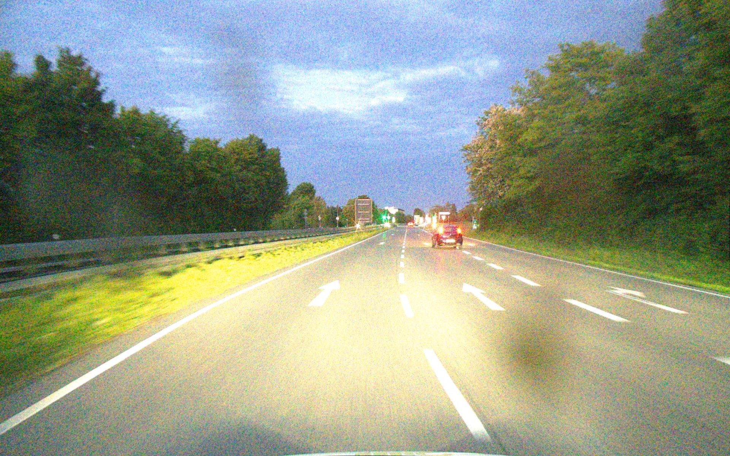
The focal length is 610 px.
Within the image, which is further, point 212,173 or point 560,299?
point 212,173

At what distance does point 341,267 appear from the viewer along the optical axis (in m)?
20.8

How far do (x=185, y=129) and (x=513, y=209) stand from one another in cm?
3587

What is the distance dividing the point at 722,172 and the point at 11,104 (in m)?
29.5

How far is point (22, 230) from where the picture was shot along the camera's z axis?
101ft

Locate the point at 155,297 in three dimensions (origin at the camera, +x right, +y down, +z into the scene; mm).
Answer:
(-3399, 1099, 9682)

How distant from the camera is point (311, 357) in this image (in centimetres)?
698

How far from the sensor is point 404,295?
44.0ft

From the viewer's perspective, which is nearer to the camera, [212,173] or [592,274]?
[592,274]

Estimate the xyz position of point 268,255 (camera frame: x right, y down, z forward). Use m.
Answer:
(-3.54, 1.02, 21.15)

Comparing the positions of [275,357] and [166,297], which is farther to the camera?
[166,297]

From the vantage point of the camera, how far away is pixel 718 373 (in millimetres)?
6560

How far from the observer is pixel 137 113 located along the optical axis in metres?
47.0

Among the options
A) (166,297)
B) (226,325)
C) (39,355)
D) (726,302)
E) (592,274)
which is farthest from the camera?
(592,274)

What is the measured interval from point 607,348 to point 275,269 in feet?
41.9

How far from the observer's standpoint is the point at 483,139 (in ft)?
244

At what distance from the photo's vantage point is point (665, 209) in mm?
29927

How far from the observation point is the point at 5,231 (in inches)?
1146

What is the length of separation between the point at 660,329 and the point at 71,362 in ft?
26.4

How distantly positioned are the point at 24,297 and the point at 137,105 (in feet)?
141

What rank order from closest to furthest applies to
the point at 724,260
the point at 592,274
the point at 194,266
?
the point at 194,266 → the point at 592,274 → the point at 724,260

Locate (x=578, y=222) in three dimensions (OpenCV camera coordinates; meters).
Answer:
(14.04, -0.10, 41.54)

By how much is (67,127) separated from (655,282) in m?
29.5
